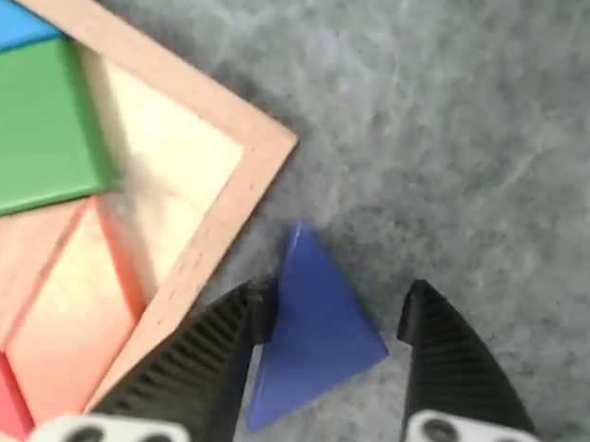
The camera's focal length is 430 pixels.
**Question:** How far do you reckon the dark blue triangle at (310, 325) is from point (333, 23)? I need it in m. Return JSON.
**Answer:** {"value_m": 0.079}

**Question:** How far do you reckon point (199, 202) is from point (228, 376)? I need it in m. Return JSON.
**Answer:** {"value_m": 0.046}

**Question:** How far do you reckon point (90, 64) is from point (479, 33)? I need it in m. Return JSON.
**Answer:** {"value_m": 0.099}

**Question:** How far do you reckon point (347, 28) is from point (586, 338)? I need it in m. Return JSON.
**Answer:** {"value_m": 0.114}

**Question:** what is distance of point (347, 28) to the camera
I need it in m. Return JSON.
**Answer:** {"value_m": 0.110}

